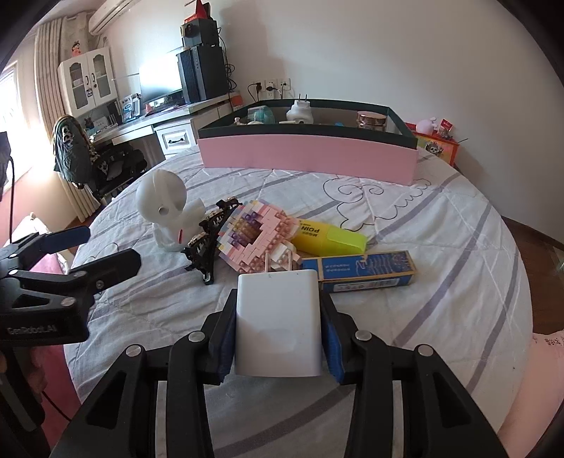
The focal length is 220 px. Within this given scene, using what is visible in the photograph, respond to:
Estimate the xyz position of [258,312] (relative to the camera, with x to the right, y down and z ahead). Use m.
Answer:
(-0.010, 0.037, 0.091)

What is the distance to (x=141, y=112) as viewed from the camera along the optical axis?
1.547 meters

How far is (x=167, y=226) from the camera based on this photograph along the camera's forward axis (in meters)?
0.153

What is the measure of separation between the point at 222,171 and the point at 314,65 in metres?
1.261

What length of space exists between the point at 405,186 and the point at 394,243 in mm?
105

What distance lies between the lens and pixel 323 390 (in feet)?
0.281

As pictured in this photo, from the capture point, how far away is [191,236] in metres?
0.164

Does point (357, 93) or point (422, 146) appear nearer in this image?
point (422, 146)

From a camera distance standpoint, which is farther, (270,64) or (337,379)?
(270,64)

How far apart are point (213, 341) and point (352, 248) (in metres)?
0.108

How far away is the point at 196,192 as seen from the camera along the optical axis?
9.50 inches

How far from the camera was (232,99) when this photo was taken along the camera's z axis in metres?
1.246

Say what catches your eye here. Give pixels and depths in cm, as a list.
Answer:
- pink box (306, 158): 25.1 cm
- bedspread (440, 299): 11.4 cm
- white charger (278, 324): 8.7 cm

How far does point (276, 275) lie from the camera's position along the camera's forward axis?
0.100 metres

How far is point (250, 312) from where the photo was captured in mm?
91

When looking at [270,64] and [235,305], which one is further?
[270,64]

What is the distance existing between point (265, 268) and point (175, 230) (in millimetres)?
81

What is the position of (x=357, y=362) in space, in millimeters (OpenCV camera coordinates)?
(27, 46, 62)
